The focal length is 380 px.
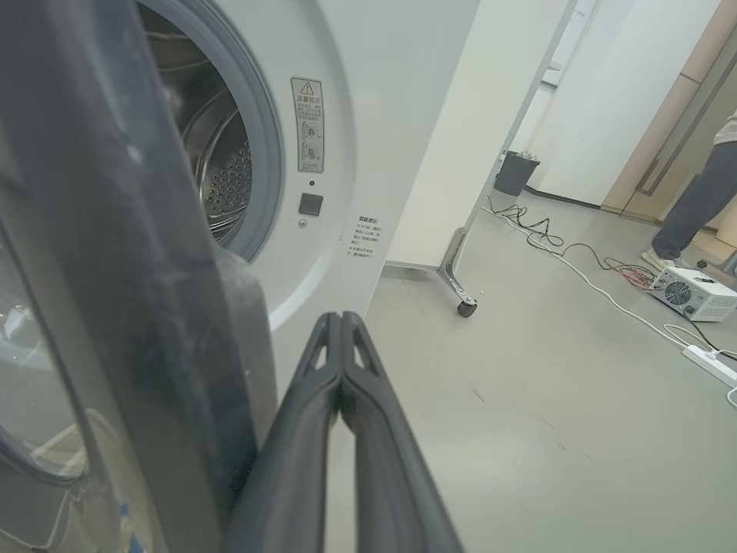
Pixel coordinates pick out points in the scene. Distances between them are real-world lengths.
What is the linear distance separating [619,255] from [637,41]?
1.470m

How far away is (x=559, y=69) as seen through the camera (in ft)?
9.118

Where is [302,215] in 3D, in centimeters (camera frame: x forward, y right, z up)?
(36.1, -6.5, 5.9)

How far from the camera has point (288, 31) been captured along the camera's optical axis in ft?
0.885

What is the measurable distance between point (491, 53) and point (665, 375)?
112.9cm

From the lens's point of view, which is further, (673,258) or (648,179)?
(648,179)

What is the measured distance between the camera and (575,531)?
68.6 cm

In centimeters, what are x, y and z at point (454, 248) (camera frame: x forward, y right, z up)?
(126.1, 27.6, 9.1)

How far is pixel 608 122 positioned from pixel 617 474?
2.763 metres

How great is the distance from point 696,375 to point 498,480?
1043 millimetres

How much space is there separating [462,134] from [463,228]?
30.3 centimetres

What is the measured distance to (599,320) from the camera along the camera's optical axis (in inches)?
57.57

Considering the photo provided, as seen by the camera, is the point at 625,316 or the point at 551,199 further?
the point at 551,199

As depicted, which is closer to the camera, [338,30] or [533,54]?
[338,30]

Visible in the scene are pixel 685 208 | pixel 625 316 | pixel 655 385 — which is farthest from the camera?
pixel 685 208

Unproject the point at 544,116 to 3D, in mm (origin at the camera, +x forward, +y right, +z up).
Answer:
(3064, 1394, 1275)

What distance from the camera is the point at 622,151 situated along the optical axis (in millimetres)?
2927

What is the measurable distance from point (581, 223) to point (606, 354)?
69.12 inches

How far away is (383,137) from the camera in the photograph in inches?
12.75

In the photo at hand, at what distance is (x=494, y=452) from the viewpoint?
0.780 meters

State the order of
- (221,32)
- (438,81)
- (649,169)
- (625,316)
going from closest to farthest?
(221,32), (438,81), (625,316), (649,169)

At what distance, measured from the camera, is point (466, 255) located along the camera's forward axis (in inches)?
64.27

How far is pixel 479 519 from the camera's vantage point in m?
0.648
